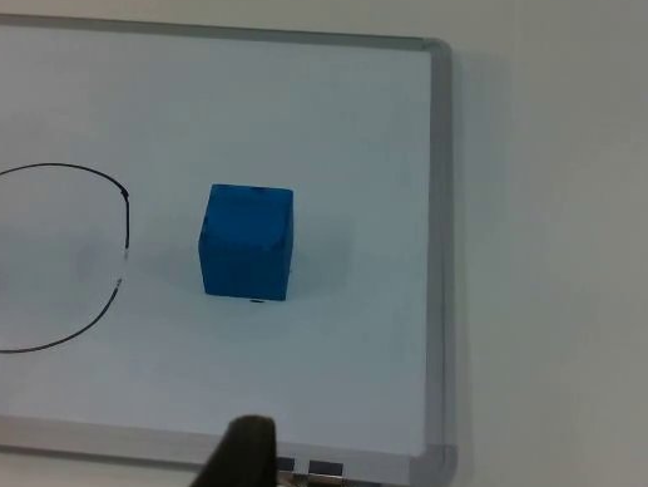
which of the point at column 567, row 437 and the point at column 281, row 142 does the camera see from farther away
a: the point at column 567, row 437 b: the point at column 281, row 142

b

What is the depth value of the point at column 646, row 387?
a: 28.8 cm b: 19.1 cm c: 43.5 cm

c

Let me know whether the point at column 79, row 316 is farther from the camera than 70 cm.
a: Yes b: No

b

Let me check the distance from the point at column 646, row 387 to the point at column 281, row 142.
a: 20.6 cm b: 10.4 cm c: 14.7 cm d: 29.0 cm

d

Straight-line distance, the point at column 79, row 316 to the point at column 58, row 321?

1.2 cm.

